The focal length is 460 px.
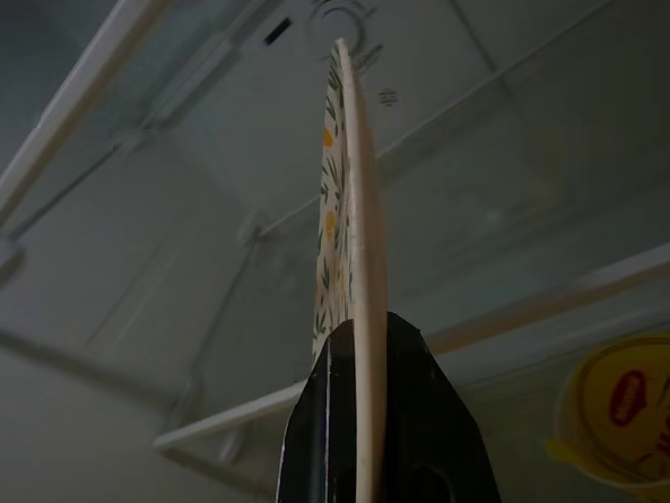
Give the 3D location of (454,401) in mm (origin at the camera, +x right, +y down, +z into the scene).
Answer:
(18, 23, 70)

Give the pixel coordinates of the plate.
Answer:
(353, 187)

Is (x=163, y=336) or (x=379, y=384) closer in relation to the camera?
(x=379, y=384)

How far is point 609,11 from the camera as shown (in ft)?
1.117

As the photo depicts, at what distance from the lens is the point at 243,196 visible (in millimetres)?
518

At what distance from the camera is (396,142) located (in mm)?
443

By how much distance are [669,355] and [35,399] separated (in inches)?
15.33

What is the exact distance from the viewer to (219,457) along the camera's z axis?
37.7 centimetres

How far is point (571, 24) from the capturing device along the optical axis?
0.354 metres

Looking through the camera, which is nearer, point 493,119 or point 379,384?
point 379,384

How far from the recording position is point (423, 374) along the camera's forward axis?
0.073m

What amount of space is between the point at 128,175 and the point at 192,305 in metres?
0.136

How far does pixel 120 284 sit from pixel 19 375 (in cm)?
10.0

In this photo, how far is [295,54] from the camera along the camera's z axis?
41.1 centimetres

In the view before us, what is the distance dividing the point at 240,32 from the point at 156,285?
24.0cm

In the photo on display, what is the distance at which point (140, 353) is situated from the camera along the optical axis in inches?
14.39

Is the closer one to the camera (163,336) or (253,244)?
(163,336)

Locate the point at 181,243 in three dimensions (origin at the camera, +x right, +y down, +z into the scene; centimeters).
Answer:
(-14.8, -0.8, 43.7)
